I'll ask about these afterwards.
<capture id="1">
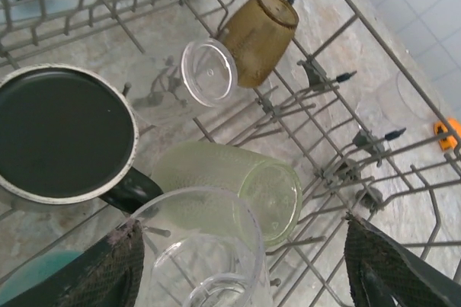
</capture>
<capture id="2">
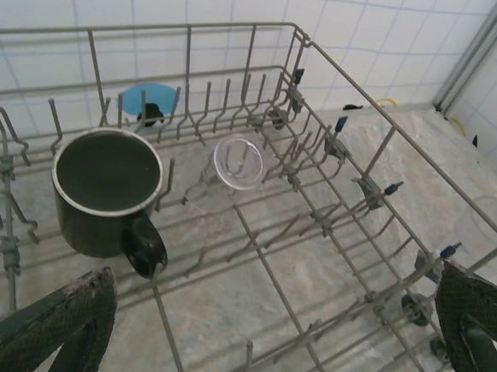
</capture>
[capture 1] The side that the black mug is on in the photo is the left.
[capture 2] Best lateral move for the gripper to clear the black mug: right.
